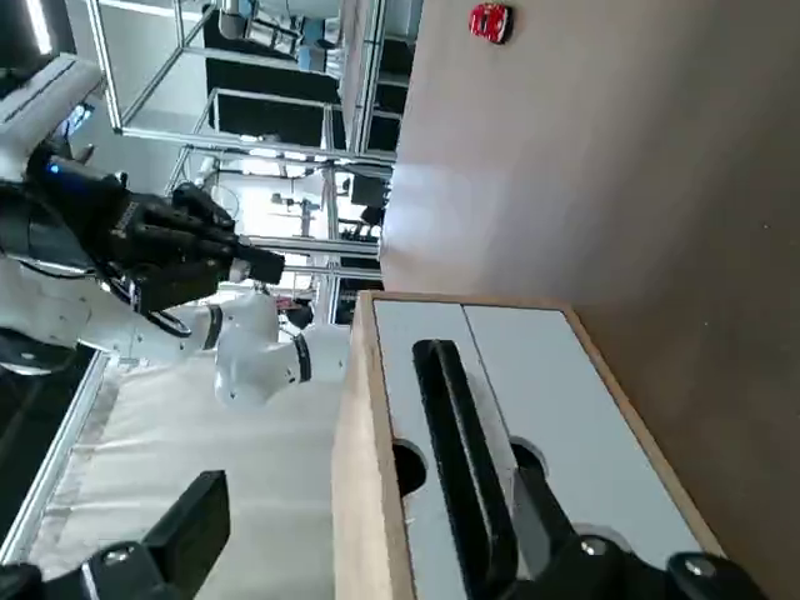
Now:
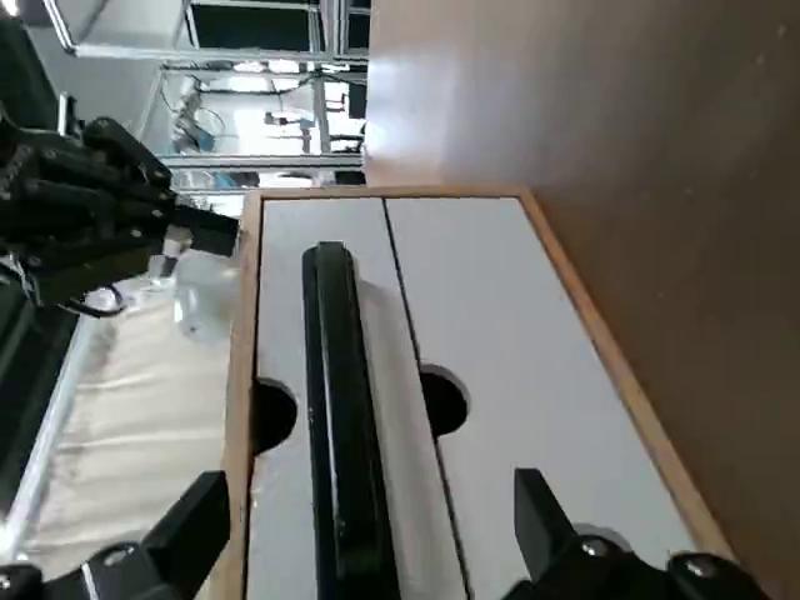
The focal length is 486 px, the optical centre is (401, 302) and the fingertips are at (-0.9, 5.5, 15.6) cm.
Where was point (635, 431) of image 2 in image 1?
[660, 483]
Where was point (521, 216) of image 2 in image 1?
[566, 327]
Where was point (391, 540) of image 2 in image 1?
[516, 546]
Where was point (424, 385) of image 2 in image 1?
[513, 448]
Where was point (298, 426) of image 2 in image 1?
[429, 476]
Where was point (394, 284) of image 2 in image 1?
[481, 373]
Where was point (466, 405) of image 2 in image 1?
[543, 466]
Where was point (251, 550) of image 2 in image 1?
[413, 561]
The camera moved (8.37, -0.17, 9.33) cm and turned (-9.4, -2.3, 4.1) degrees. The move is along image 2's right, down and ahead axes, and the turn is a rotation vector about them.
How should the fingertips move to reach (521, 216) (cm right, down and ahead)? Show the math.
In image 1: (566, 327)
Lens distortion: small
Without the rotation = (566, 327) rotated by (9.4, 2.3, -4.1) degrees = (588, 234)
Shift in x = 588 − 521 = 67 px
Pixels from centre = 588 − 401 = 187 px
Depth = (focal length × move right − pixels from centre × move ahead) ÷ shift = (486 × 8.37 − 187 × 9.33) ÷ 67 = (4067.82 − 1744.71) ÷ 67 = 2323.11 ÷ 67 = 34.7 cm
Right of the camera = (x − centre x) × depth ÷ focal length = (521 − 401) × 34.7 ÷ 486 = 8.6 cm
Down from the camera = (y − centre y) × depth ÷ focal length = (216 − 302) × 34.7 ÷ 486 = -6.1 cm
From the fingertips = (right, down, depth) − fingertips = (8.6, -6.1, 34.7) − (-0.9, 5.5, 15.6) = (9.5, -11.6, 19.1) cm
Would the fingertips close on that exact spot? no
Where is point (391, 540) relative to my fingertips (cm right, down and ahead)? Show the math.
In image 1: (516, 546)
Lens distortion: small
Without the rotation = (516, 546) rotated by (9.4, 2.3, -4.1) degrees = (542, 446)
Shift in x = 542 − 391 = 151 px
Pixels from centre = 542 − 401 = 141 px
Depth = (focal length × move right − pixels from centre × move ahead) ÷ shift = (486 × 8.37 − 141 × 9.33) ÷ 151 = (4067.82 − 1315.53) ÷ 151 = 2752.29 ÷ 151 = 18.2 cm
Right of the camera = (x − centre x) × depth ÷ focal length = (391 − 401) × 18.2 ÷ 486 = -0.4 cm
Down from the camera = (y − centre y) × depth ÷ focal length = (540 − 302) × 18.2 ÷ 486 = 8.9 cm
From the fingertips = (right, down, depth) − fingertips = (-0.4, 8.9, 18.2) − (-0.9, 5.5, 15.6) = (0.5, 3.4, 2.6) cm
Would the fingertips close on that exact spot? no
